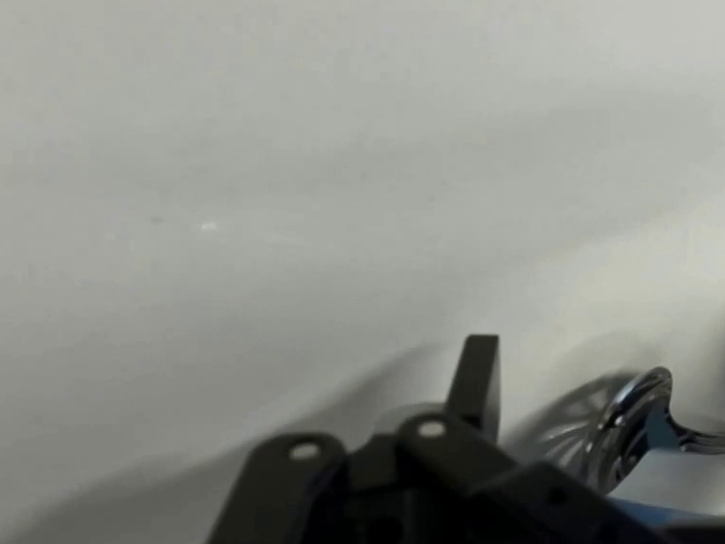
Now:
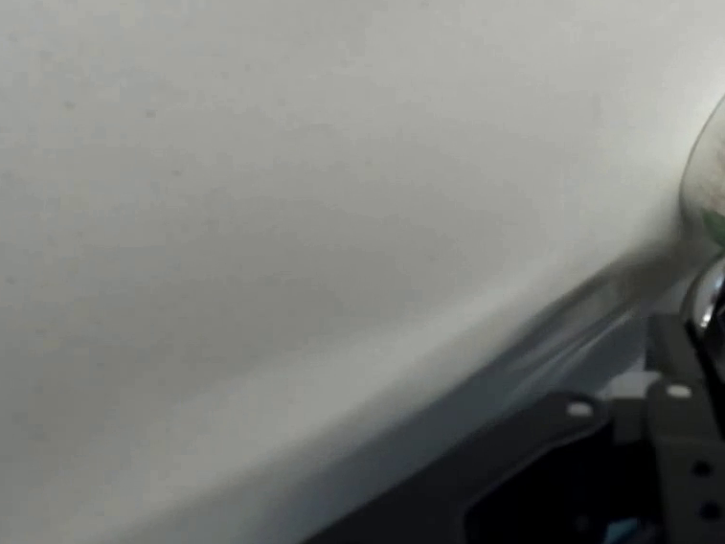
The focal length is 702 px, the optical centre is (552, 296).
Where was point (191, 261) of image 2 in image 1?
[420, 307]
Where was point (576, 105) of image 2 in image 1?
[672, 233]
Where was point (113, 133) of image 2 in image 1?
[407, 211]
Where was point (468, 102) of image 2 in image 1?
[606, 221]
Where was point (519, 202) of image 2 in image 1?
[623, 300]
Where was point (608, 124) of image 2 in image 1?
[691, 251]
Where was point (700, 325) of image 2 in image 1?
on the gripper
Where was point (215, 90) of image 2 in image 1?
[467, 191]
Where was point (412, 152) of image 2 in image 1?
[565, 251]
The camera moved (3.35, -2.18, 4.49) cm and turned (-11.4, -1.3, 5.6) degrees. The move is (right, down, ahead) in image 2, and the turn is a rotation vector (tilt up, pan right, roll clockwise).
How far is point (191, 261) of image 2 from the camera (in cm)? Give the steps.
Match in image 1: (420, 307)
Lens distortion: small
With the camera's turn undone = (420, 307) rotated by (11.4, 1.3, -5.6) degrees = (429, 179)
Shift in x = 429 - 191 = 238 px
Pixels from centre = 429 - 552 = -123 px
Depth = (focal length * move right - pixels from centre * move ahead) / shift = (702 * 3.35 - (-123) * 4.49) / 238 = (2351.7 - (-552.27)) / 238 = 2903.97 / 238 = 12.2 cm
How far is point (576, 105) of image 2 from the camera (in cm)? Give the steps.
Match in image 1: (672, 233)
Lens distortion: small
With the camera's turn undone = (672, 233) rotated by (11.4, 1.3, -5.6) degrees = (680, 74)
Shift in x = 680 - 576 = 104 px
Pixels from centre = 680 - 552 = 128 px
Depth = (focal length * move right - pixels from centre * move ahead) / shift = (702 * 3.35 - 128 * 4.49) / 104 = (2351.7 - 574.72) / 104 = 1776.98 / 104 = 17.1 cm
